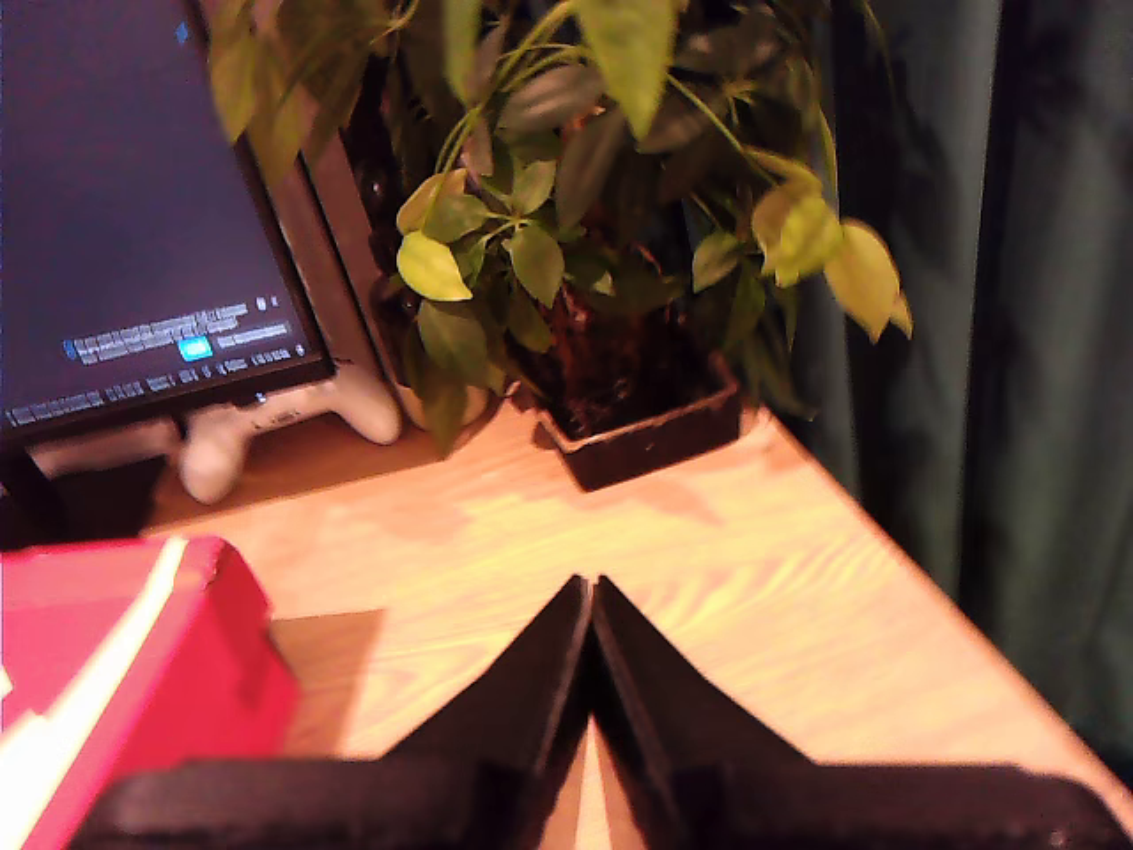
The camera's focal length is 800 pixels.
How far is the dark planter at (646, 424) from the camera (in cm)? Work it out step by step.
True span ≈ 11.8 cm
Endpoints: (560, 451), (738, 396)
Span in pixels = √((738 - 560)² + (451 - 396)²) = 186 px
Distance = focal length · true span / span in pixels = 800 · 11.8 / 186 = 50.8 cm
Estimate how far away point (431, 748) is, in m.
0.080
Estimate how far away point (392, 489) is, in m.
0.560
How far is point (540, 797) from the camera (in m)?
0.082
